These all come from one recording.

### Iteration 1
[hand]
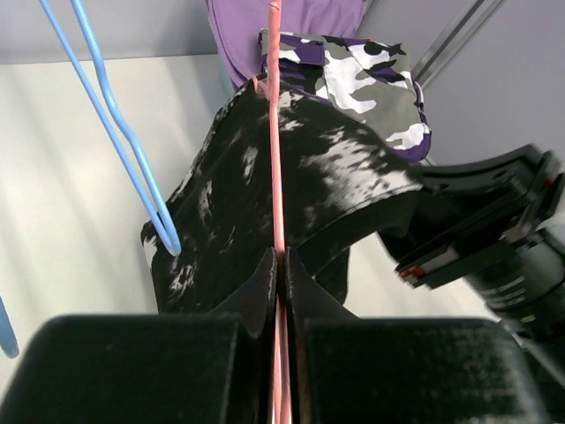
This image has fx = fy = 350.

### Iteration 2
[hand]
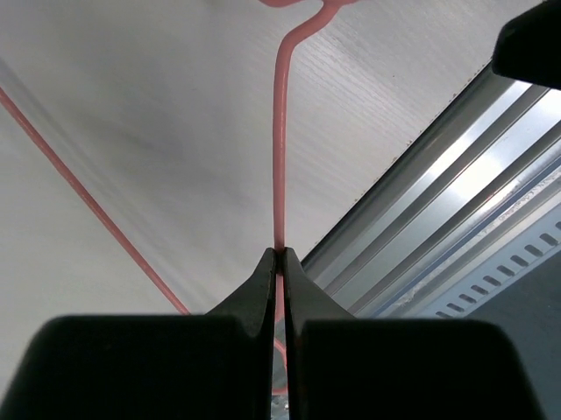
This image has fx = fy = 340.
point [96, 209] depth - 7 in
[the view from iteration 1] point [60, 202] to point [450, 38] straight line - 26 in
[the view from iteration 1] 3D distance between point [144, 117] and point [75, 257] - 10 in
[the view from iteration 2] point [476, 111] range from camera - 7 in
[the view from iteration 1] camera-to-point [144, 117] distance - 22 in
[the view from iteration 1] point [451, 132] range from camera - 28 in
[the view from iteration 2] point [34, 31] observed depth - 5 in
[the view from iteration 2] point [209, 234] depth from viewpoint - 8 in
